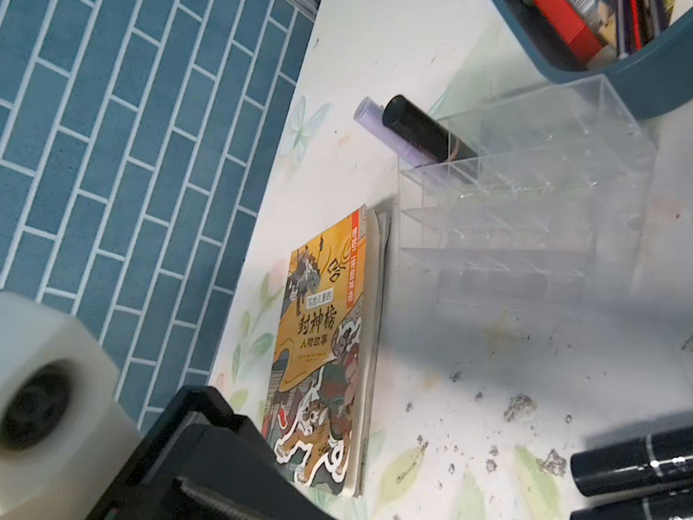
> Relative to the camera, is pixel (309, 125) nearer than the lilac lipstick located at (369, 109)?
no
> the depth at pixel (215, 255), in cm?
73.9 centimeters
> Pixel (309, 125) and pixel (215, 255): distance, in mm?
246 millimeters
